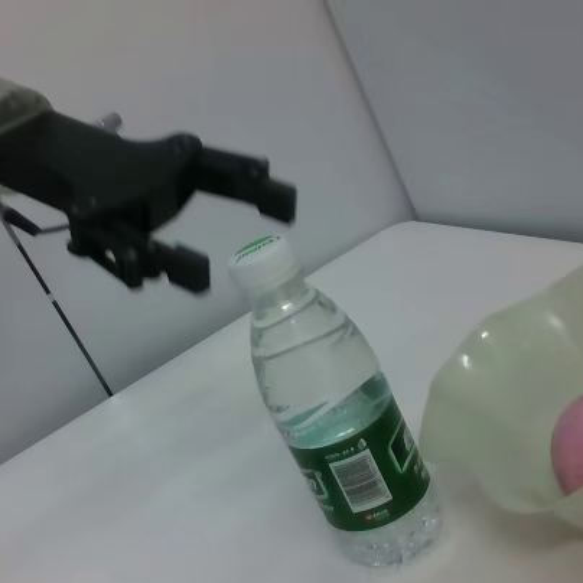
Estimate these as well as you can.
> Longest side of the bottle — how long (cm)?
18.1
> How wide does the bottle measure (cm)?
5.8
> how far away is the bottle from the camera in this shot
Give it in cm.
41.6
